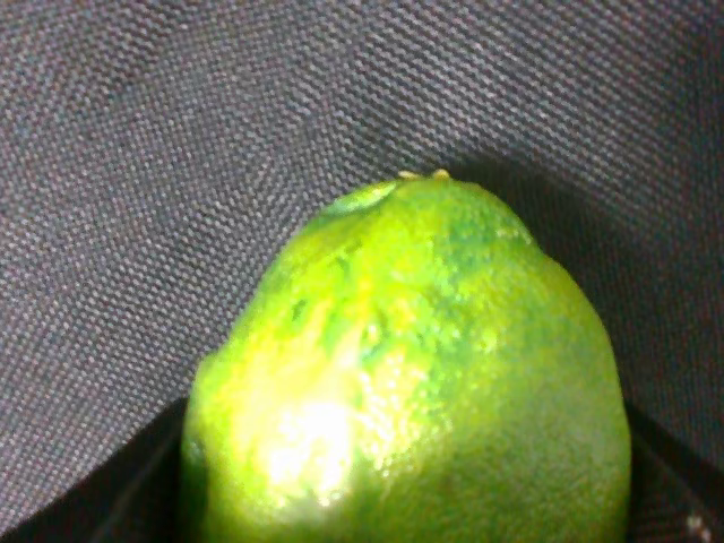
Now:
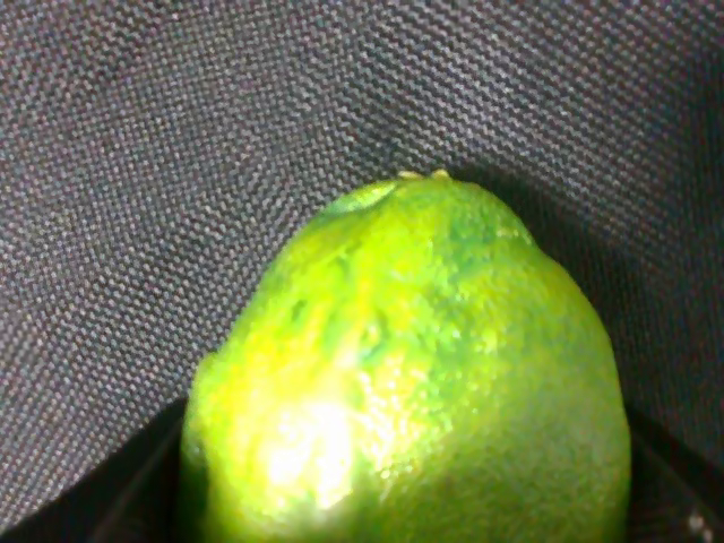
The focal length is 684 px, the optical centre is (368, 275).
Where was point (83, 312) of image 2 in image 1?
[105, 298]
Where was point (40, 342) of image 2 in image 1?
[66, 325]
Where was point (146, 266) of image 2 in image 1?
[162, 256]
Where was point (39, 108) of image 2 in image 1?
[60, 111]
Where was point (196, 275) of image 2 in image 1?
[207, 265]
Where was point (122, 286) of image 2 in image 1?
[141, 275]
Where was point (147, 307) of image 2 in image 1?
[163, 293]
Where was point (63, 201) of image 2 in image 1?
[85, 197]
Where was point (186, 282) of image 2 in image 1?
[198, 271]
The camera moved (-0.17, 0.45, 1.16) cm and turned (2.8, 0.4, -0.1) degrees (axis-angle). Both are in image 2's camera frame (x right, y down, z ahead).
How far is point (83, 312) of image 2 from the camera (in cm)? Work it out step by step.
In image 1: (105, 298)
Lens distortion: small
With the camera's turn undone = (105, 298) rotated by (-2.8, -0.4, 0.1) degrees = (99, 331)
Parallax in y = 331 − 312 = 19 px
Pixels from centre = 331 − 275 = 56 px
Depth = (focal length × move down − pixels from centre × move ahead) / parallax = (684 × 0.45 − 56 × 1.16) / 19 = (307.8 − 64.96) / 19 = 242.84 / 19 = 12.8 cm
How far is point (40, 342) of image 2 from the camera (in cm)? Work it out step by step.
In image 1: (66, 325)
Lens distortion: small
With the camera's turn undone = (66, 325) rotated by (-2.8, -0.4, 0.1) degrees = (59, 358)
Parallax in x = 59 − 40 = 19 px
Pixels from centre = 59 − 368 = -309 px
Depth = (focal length × move right − pixels from centre × move ahead) / parallax = (684 × (-0.17) − (-309) × 1.16) / 19 = (-116.28 − (-358.44)) / 19 = 242.16 / 19 = 12.7 cm
